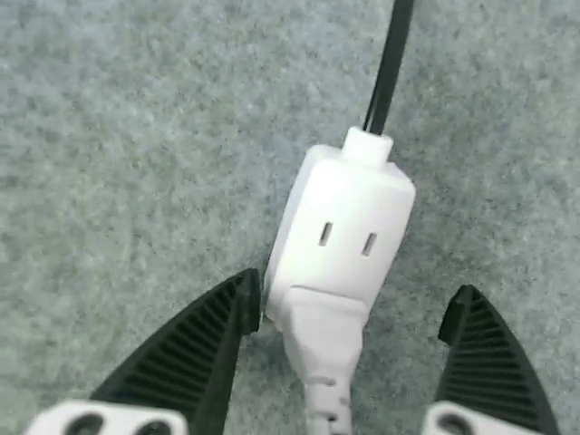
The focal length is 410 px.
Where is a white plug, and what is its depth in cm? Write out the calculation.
Position in the image: (349, 206)
Edges: (269, 263), (377, 293)
Span in pixels = √((377 − 269)² + (293 − 263)²) = 112 px
Actual span ≈ 3.1 cm
Distance from the camera = focal length × actual span ÷ span in pixels = 410 × 3.1 ÷ 112 = 11.3 cm
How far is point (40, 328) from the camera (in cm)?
11.9
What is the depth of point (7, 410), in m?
0.116
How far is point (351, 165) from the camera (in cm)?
10.9
